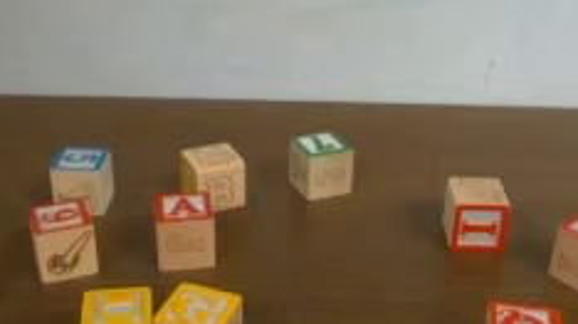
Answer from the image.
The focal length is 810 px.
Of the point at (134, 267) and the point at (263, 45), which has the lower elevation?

point at (134, 267)

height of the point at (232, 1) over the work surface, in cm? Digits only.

7.7

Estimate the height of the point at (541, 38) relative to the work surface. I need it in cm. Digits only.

5.5

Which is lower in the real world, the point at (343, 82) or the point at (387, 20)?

point at (343, 82)

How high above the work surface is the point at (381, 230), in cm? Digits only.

0.0

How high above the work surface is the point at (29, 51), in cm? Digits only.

3.5

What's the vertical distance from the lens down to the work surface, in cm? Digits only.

24.9

